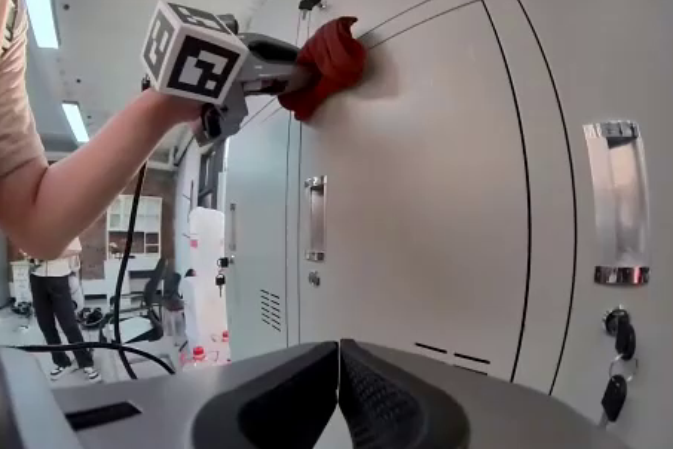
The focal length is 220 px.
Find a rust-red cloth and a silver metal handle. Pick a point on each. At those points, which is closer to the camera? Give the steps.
Rust-red cloth: pixel (333, 55), depth ≈ 21.2 cm
Silver metal handle: pixel (314, 185), depth ≈ 28.4 cm
Compare the depths: 21.2 < 28.4
Answer: rust-red cloth
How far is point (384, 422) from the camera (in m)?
0.067
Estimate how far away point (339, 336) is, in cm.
24.9
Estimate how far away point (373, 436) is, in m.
0.071
